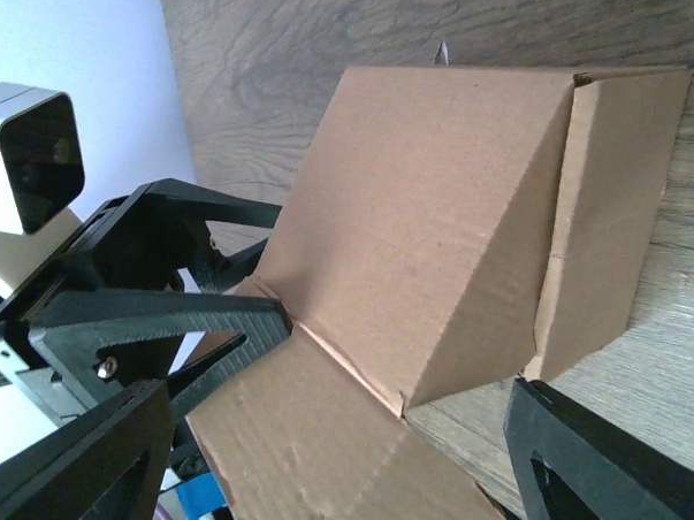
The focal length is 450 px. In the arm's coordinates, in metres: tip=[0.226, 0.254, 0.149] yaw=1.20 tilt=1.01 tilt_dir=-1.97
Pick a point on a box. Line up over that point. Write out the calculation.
Box: at (456, 249)
Going straight down, the gripper lands at: (583, 292)
Gap right in the image ≈ -0.017 m
Gap up in the image ≈ 0.018 m
Image right, in the arm's axes = (cos(yaw), sin(yaw)) = (cos(1.20), sin(1.20)) = (0.362, 0.932)
Image up, in the arm's axes = (-sin(yaw), cos(yaw)) = (-0.932, 0.362)
Move = gap right × image right + gap up × image up = -0.017 × (0.362, 0.932) + 0.018 × (-0.932, 0.362) = (-0.023, -0.009) m
Goal = tip + move = (0.226, 0.254) + (-0.023, -0.009) = (0.203, 0.245) m
Length of the move = √((-0.023)² + (-0.009)²) = 0.025 m
Lined up before moving (within 0.02 m)? 0.025 ≥ 0.02, so no
